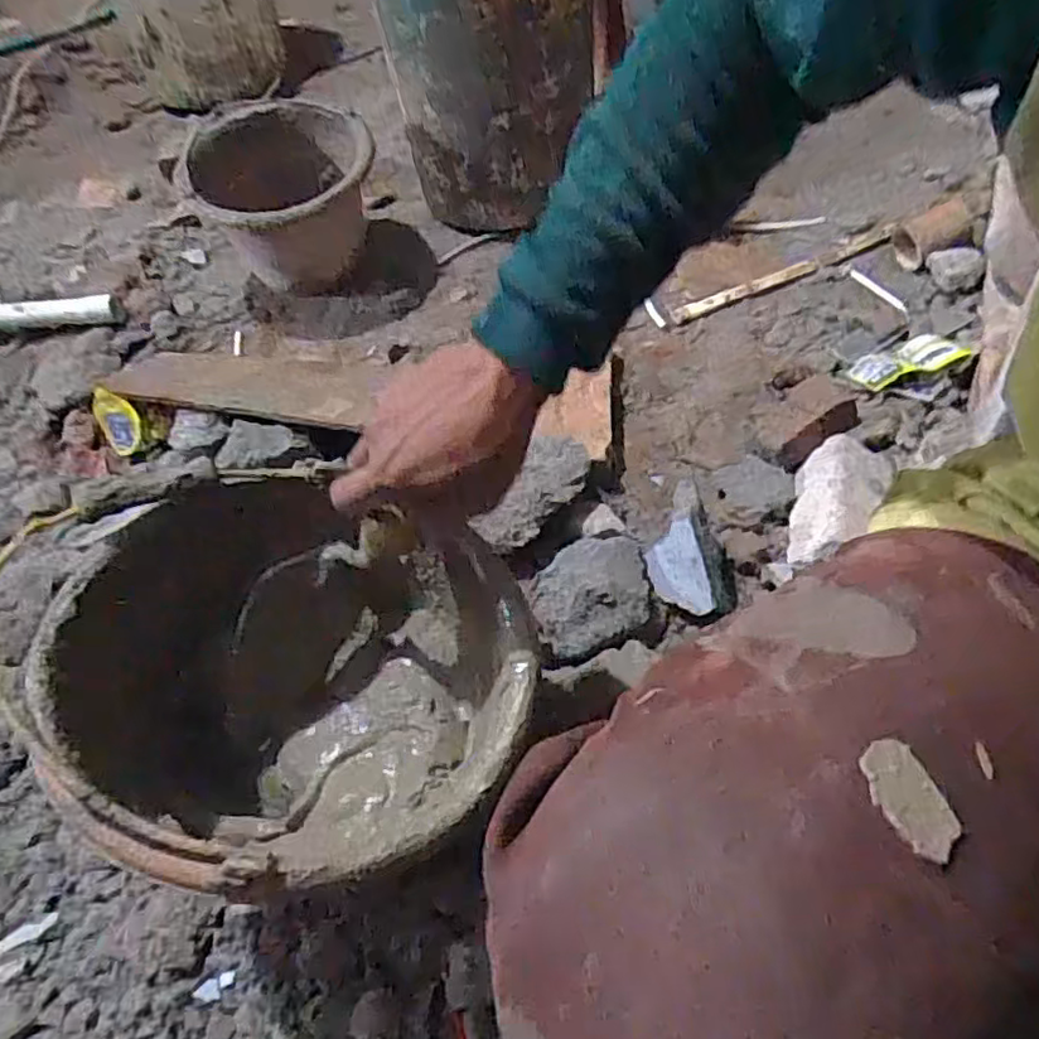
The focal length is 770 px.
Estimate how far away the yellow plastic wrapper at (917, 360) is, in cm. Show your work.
Edges: (851, 382), (958, 343)
Physical span ≈ 12.8 cm
Span in pixels = √((958 - 851)² + (382 - 343)²) = 114 px
Depth = focal length · physical span / span in pixels = 770 · 12.8 / 114 = 86.5 cm
